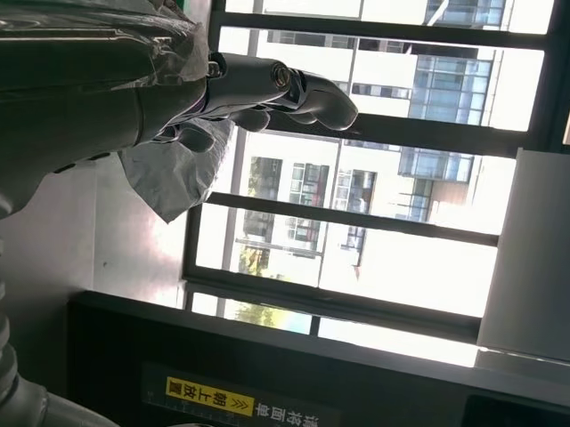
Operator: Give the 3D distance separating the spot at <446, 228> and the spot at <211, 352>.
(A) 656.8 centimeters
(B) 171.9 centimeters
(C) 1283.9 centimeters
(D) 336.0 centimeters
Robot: B
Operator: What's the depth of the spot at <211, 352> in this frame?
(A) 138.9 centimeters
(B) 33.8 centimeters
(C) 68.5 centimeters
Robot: B
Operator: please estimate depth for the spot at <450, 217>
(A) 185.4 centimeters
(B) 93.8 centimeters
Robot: A
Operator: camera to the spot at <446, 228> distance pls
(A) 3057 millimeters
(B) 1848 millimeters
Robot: B
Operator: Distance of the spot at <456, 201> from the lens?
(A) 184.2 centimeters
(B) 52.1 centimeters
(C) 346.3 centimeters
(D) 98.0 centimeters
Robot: A
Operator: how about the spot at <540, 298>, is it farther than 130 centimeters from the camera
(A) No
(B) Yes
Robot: B
